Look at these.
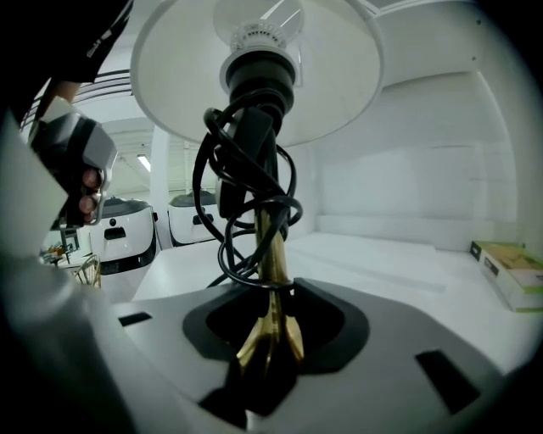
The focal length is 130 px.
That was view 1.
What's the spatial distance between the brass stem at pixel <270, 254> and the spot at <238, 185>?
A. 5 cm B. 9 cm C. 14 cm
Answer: A
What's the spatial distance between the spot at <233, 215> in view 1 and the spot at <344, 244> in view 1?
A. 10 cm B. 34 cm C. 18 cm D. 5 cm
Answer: B
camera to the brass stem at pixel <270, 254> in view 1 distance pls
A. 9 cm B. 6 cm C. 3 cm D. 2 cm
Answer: A
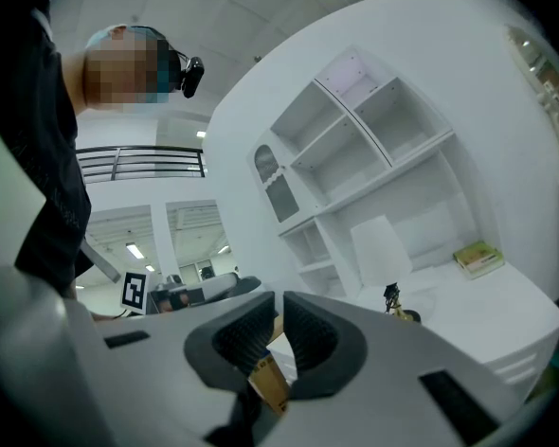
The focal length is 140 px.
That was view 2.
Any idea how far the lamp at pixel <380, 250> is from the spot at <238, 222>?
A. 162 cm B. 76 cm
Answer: A
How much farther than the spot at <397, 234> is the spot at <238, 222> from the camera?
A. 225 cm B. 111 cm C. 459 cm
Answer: B
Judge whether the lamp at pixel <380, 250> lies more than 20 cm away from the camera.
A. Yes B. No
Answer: A
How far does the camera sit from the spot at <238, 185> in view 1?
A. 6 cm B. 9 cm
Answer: B
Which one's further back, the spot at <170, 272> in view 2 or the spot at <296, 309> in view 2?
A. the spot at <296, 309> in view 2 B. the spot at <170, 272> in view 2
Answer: B
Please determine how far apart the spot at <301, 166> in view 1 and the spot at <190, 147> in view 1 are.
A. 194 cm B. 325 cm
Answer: B
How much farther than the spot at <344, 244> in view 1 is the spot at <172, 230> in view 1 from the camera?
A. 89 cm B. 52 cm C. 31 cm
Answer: B
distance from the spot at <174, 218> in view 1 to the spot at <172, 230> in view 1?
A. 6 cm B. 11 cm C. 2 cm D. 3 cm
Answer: B
